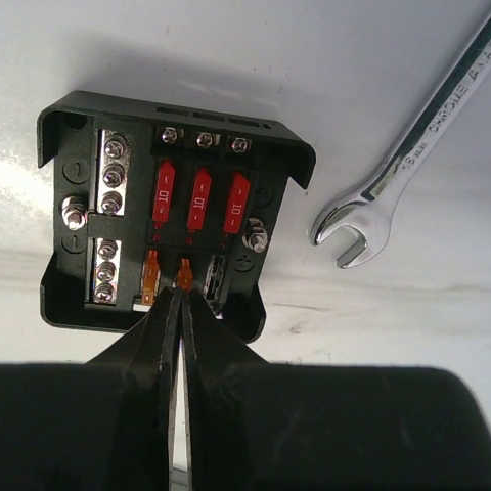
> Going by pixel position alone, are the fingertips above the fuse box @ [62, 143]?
No.
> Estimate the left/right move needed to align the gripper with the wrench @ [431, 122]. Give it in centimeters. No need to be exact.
10 cm to the right.
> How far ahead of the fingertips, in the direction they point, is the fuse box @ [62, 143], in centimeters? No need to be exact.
3 cm.
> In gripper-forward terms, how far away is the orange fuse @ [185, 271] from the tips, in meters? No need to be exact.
0.01 m.
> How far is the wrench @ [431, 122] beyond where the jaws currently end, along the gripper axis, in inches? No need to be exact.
2 in.
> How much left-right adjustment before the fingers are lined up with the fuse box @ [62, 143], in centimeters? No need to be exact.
4 cm to the left.
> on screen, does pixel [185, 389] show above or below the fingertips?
Below.
